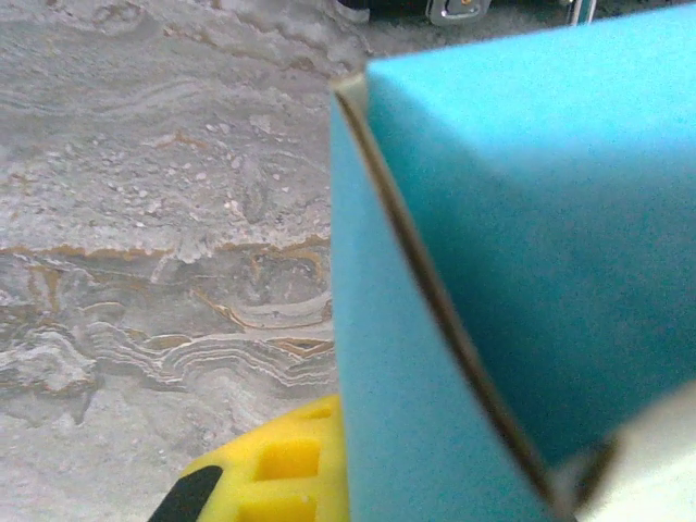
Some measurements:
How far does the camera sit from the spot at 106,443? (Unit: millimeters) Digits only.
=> 158
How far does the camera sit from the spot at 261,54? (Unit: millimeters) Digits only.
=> 192
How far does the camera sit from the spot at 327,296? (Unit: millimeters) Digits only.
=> 172
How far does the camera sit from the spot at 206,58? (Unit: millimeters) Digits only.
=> 190
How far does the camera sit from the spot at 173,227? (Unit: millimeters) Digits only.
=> 175
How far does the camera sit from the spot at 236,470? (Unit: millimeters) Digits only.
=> 62
